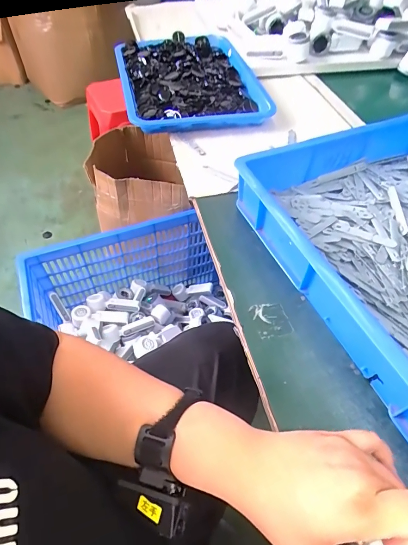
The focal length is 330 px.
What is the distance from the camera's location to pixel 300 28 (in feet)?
2.856

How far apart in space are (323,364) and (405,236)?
257mm

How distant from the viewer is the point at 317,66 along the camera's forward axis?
91.3cm

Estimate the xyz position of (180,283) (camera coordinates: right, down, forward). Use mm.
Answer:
(-94, 45, 1303)

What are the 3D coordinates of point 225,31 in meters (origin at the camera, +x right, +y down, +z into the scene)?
(0.065, -0.724, 0.991)

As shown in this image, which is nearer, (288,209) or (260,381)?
(260,381)

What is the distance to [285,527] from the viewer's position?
0.237 metres

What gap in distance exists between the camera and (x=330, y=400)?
0.382m

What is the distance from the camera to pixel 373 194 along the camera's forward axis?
56.2cm

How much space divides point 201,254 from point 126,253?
11.47 inches

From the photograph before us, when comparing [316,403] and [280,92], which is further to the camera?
[280,92]

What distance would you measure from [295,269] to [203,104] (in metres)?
0.503

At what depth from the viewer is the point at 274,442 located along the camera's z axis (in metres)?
0.283

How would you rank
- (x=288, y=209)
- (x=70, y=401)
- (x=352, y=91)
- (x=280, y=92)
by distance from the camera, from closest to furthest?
(x=70, y=401)
(x=288, y=209)
(x=280, y=92)
(x=352, y=91)

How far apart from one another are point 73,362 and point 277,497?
9.04 inches

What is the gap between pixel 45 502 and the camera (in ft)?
0.746

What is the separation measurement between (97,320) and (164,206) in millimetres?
428

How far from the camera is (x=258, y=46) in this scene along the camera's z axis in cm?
93.8

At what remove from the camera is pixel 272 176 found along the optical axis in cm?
55.5

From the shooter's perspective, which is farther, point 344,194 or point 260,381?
point 344,194

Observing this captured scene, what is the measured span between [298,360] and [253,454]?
163 millimetres

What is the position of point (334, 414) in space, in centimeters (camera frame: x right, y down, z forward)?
(14.8, 16.1, 37.3)

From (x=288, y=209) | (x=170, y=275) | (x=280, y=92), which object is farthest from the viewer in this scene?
(x=170, y=275)
